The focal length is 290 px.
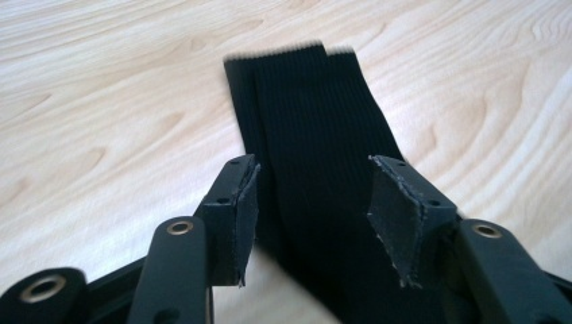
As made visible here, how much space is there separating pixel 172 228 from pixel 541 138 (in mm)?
228

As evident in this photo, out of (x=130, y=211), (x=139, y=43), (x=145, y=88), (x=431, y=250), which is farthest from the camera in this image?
(x=139, y=43)

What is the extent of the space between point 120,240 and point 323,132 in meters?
0.125

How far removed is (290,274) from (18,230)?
0.463ft

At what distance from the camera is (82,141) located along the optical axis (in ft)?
0.582

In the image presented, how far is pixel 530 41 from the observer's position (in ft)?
0.780

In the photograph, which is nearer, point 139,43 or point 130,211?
point 130,211

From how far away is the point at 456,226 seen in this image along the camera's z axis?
0.228 ft

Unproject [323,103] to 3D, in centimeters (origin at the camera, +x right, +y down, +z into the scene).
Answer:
(2.4, -3.9, 19.3)

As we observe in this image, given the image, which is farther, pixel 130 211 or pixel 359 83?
pixel 359 83

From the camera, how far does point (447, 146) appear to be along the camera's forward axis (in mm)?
183

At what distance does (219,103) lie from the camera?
0.642ft

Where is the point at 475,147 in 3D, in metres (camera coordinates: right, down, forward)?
(0.119, -0.009, 0.183)

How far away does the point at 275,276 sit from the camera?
14.1 cm

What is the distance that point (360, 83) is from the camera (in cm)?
20.6

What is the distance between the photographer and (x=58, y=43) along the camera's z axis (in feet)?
0.727

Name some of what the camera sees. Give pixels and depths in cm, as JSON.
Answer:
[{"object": "sock", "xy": [310, 115], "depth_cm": 18.8}]

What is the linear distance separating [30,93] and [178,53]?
0.101 metres
